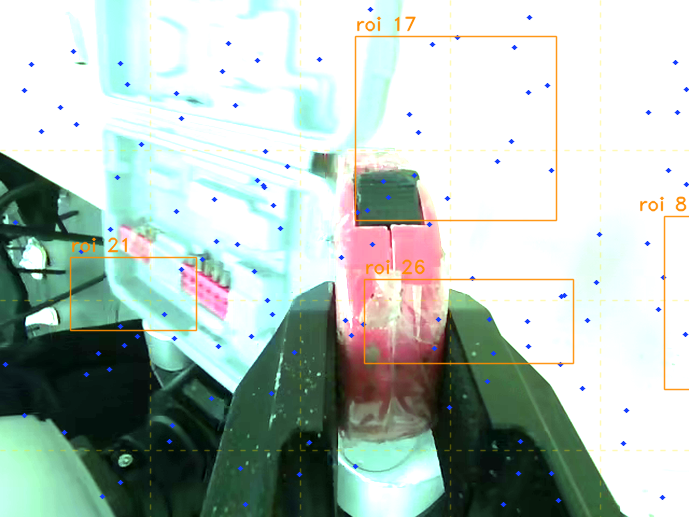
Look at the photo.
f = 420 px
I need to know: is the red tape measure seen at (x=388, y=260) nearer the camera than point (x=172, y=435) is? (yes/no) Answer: yes
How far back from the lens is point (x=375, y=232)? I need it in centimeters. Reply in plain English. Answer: Judging by eye, point (x=375, y=232) is 7.0 centimeters from the camera.
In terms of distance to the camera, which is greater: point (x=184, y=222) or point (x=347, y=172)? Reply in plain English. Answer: Looking at point (x=184, y=222) and point (x=347, y=172), the one further back is point (x=184, y=222).
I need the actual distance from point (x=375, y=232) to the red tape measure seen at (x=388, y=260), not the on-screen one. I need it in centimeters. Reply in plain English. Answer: Measured in 3D, the distance from point (x=375, y=232) to the red tape measure seen at (x=388, y=260) is 0.6 centimeters.
